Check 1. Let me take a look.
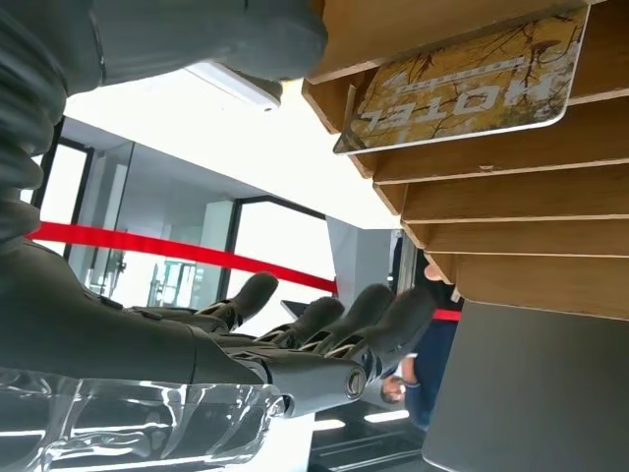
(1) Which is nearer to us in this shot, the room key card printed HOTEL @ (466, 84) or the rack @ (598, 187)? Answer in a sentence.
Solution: That would be the room key card printed HOTEL.
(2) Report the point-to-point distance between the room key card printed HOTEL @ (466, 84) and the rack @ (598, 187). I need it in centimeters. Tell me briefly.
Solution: approx 7.8 cm
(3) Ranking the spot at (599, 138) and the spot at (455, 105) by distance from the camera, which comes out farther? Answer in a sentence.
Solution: The spot at (599, 138), it's more distant.
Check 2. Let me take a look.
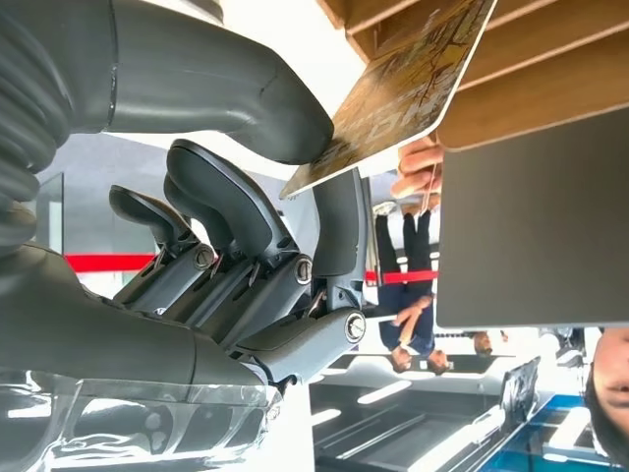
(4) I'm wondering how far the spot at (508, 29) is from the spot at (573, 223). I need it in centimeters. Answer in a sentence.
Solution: It's about 11.5 cm.
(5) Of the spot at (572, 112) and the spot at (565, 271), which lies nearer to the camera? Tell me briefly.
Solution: The spot at (572, 112), it seems.
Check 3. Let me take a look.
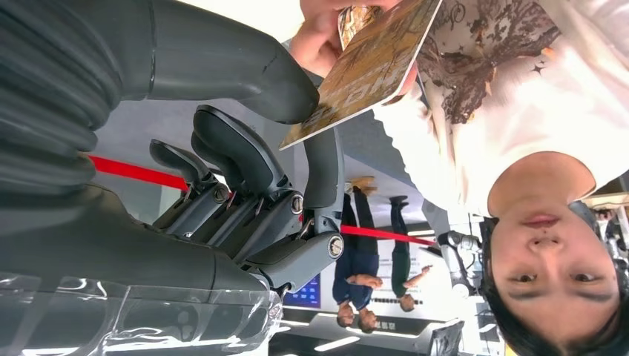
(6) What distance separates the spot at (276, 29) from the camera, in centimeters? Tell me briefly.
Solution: Looks like 53.1 cm.
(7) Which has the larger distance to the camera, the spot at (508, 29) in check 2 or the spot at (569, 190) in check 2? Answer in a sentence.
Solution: The spot at (569, 190) in check 2 sits farther back.
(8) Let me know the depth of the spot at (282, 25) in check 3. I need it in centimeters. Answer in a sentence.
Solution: It's roughly 52.2 cm from the lens.
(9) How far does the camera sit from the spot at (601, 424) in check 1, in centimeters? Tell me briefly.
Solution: 20.6 cm.
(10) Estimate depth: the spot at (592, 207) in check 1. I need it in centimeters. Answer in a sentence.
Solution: The spot at (592, 207) in check 1 sits about 14.0 cm away.
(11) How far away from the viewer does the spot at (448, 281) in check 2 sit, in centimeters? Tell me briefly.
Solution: Looks like 27.1 cm.
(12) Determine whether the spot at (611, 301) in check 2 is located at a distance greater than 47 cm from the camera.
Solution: no
